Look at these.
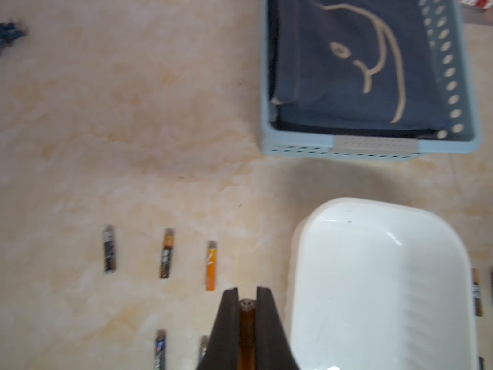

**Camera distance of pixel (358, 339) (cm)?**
about 23.8 cm

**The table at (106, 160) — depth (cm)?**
about 25.0 cm

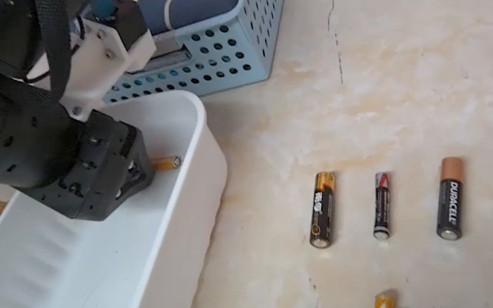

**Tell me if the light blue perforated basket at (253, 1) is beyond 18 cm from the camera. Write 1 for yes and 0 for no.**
1

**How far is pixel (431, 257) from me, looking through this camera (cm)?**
about 24.5 cm

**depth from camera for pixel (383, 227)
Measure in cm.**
about 26.0 cm

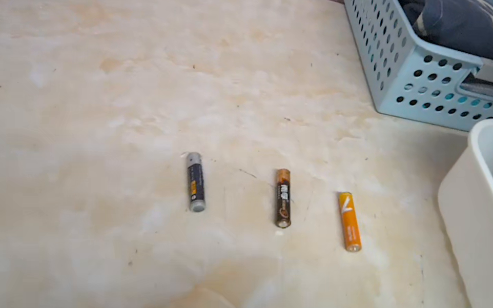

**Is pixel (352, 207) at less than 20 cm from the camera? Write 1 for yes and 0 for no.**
0

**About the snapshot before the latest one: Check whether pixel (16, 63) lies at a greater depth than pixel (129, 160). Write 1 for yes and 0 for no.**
0

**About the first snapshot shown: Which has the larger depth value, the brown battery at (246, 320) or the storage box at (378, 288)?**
the storage box

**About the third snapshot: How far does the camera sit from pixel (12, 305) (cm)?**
about 18.4 cm

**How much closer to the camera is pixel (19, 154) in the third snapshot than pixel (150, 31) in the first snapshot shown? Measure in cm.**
4.5 cm

